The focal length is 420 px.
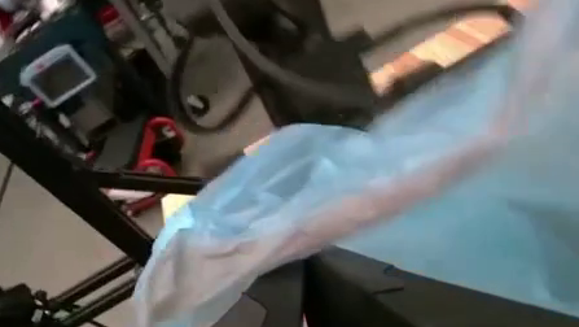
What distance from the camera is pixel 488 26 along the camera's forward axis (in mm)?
727

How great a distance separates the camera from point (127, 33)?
2.445m

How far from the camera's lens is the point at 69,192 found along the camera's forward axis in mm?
508

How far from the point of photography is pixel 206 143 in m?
2.276

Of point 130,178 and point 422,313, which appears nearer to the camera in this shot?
point 422,313

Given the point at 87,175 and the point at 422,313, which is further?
the point at 87,175

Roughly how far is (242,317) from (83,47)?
2408mm

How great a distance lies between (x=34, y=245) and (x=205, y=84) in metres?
1.460

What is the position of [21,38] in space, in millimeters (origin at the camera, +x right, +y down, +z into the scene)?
(-1339, -624, 2022)

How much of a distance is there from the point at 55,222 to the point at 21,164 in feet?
7.879

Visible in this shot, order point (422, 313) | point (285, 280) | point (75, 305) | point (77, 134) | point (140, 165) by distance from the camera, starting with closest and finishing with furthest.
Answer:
point (422, 313), point (285, 280), point (75, 305), point (140, 165), point (77, 134)

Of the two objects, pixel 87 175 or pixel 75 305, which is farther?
pixel 75 305

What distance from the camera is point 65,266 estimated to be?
86.25 inches

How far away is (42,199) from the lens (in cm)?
279.4

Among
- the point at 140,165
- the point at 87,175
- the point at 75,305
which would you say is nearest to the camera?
the point at 87,175

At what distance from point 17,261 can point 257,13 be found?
2.798m

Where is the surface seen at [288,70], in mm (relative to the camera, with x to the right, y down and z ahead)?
(-1, -59, 273)

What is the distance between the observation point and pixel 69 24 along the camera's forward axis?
2.031 metres

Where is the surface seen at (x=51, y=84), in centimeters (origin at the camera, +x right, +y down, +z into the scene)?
(-126.1, -41.5, 214.6)

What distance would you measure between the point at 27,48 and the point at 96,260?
1.124 metres

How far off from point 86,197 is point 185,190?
0.424 ft

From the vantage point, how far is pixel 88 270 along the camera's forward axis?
2081 mm

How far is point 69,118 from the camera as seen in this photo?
2.437m
